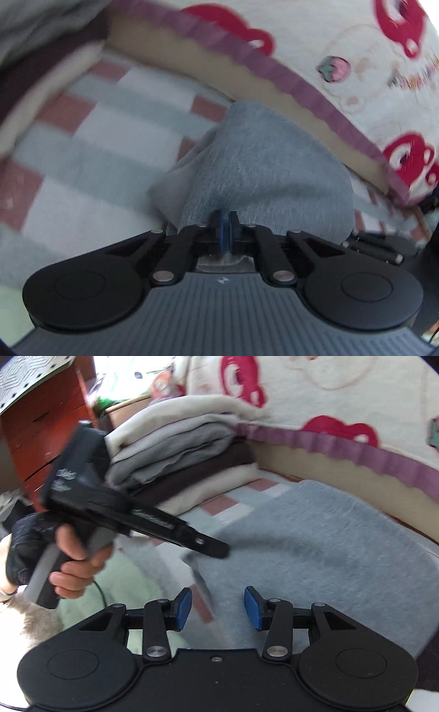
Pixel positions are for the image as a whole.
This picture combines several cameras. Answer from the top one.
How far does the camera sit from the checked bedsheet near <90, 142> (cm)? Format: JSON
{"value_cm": 19.2}
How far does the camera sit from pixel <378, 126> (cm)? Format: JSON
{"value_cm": 40.7}
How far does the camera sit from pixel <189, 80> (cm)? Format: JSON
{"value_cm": 38.1}
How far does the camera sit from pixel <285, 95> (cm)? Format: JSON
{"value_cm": 41.2}
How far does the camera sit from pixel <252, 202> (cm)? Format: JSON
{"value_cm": 14.6}
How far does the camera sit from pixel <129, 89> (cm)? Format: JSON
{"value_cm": 27.4}
